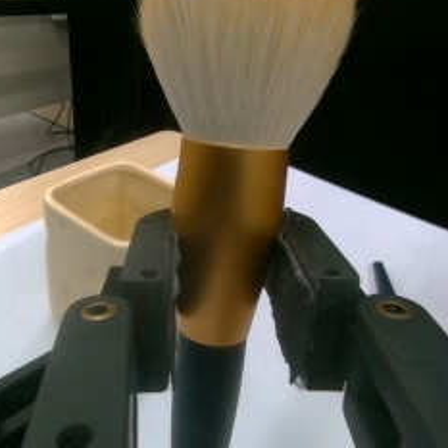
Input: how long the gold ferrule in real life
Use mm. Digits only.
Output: 44
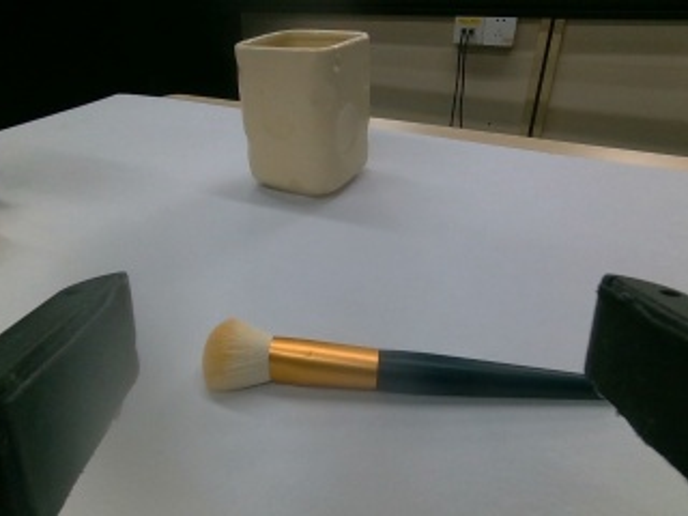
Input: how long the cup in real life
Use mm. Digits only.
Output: 135
